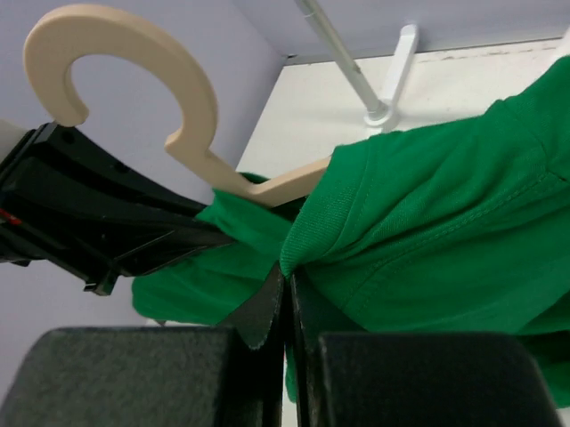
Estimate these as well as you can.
Okay, the spot at pixel column 26, row 55 versus the spot at pixel column 78, row 161: which one's closer to the camera?
Answer: the spot at pixel column 26, row 55
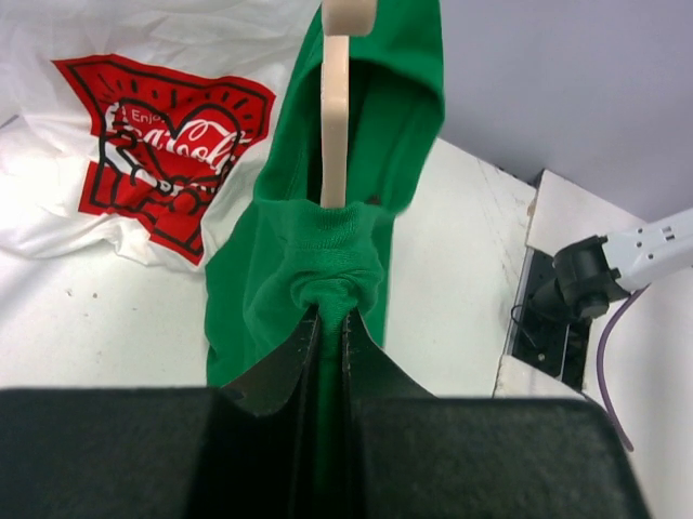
Okay, the spot at pixel column 278, row 380 versus the spot at pixel column 60, row 317: which one's closer to the camera?
Answer: the spot at pixel column 278, row 380
